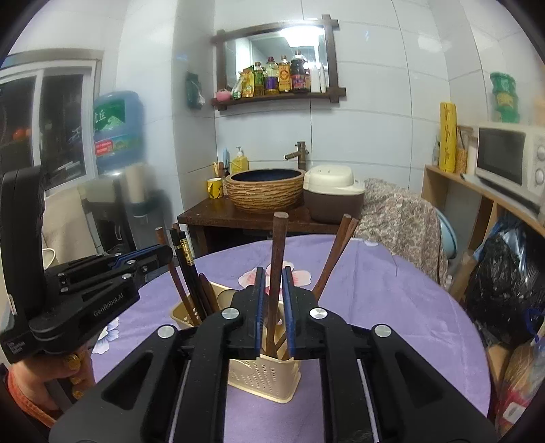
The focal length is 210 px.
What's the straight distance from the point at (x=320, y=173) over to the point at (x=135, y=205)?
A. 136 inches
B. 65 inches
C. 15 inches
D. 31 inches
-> D
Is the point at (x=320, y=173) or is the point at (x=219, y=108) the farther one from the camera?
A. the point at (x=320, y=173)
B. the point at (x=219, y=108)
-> B
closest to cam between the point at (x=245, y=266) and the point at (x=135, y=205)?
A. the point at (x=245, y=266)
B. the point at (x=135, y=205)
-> A
